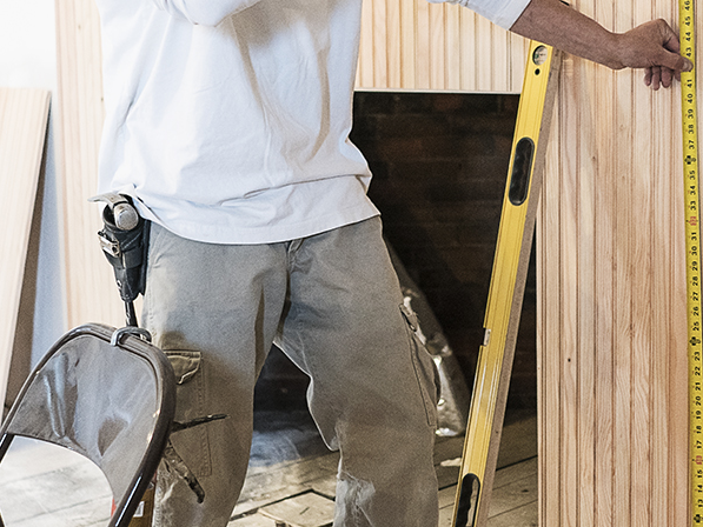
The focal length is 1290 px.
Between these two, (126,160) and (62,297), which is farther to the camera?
(62,297)

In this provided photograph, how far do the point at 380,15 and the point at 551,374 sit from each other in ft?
2.99

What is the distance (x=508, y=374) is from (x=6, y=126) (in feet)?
7.47

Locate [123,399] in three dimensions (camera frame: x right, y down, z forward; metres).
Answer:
(-0.32, 0.19, 1.80)

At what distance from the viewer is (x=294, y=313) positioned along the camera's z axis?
2.19m

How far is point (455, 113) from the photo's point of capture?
447cm

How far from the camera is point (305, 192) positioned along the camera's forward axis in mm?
2089

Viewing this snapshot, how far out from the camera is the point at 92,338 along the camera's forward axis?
6.25ft

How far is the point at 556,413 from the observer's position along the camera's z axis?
8.46 feet

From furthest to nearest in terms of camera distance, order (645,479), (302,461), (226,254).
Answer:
(302,461), (645,479), (226,254)

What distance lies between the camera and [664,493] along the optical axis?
2.39 metres

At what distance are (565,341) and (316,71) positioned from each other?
81 centimetres

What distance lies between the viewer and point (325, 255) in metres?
2.13

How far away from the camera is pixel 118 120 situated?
6.93ft

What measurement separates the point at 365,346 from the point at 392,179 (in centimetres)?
237

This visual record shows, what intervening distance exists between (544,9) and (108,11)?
759mm

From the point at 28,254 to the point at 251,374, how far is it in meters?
2.15

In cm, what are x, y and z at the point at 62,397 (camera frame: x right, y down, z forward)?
(-43, 20, 193)

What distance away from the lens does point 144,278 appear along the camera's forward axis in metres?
2.16

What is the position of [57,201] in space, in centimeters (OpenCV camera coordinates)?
(-93, -20, 405)

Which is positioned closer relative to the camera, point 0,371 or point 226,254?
point 226,254

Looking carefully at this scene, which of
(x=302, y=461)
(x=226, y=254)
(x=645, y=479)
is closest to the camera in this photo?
(x=226, y=254)

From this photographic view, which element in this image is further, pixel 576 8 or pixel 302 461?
pixel 302 461
